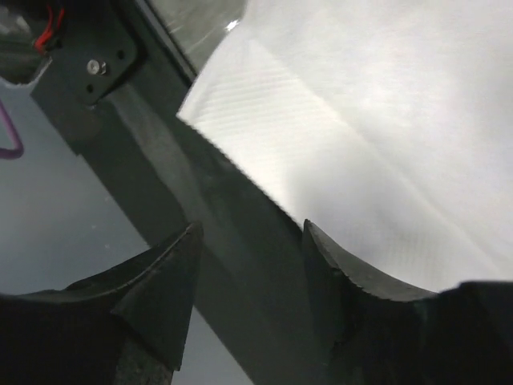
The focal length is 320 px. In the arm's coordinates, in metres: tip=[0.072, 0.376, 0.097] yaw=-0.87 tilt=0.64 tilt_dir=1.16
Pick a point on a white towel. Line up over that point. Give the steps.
White towel: at (364, 111)
Going straight down, the gripper lands at: (293, 183)
Gap right in the image ≈ 0.043 m
Gap up in the image ≈ 0.050 m
Image right, in the arm's axes = (cos(yaw), sin(yaw)) = (cos(-0.87), sin(-0.87)) = (0.645, -0.764)
Image up, in the arm's axes = (-sin(yaw), cos(yaw)) = (0.764, 0.645)
Move = gap right × image right + gap up × image up = 0.043 × (0.645, -0.764) + 0.050 × (0.764, 0.645) = (0.066, -0.001) m
Goal = tip + move = (0.072, 0.376) + (0.066, -0.001) = (0.138, 0.375) m
Length of the move = √(0.066² + (-0.001)²) = 0.066 m
Lined up before moving (within 0.02 m)? 0.066 ≥ 0.02, so no
